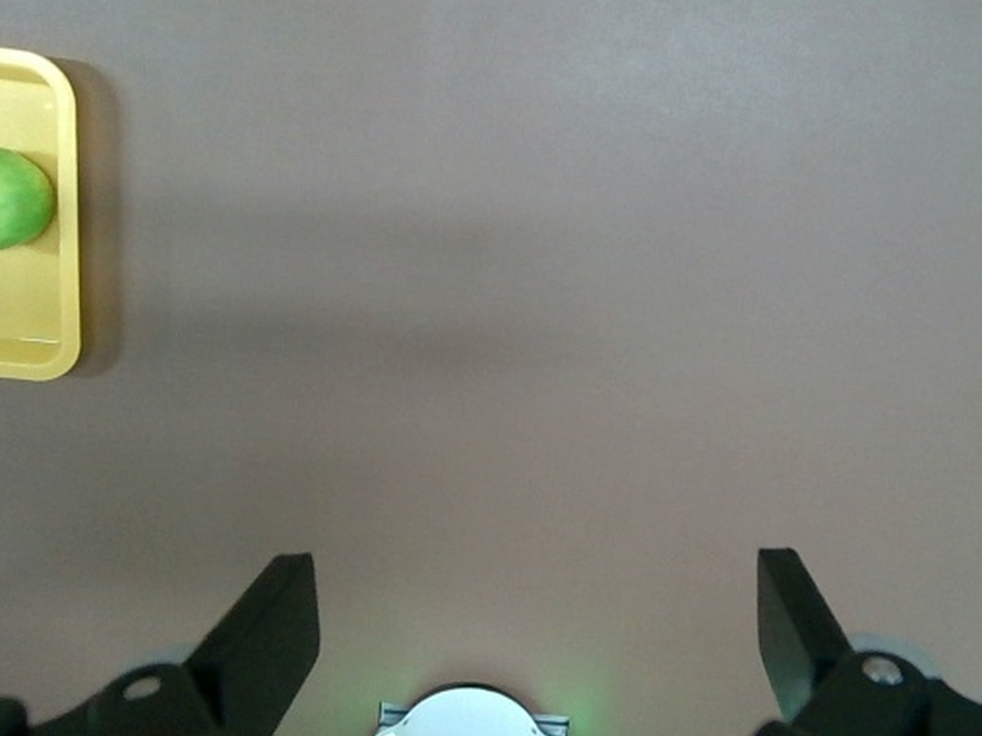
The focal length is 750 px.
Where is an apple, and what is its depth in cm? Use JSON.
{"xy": [2, 198], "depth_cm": 55.0}
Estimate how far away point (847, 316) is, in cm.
66.0
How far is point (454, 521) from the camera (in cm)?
69.1
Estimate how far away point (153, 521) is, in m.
0.681
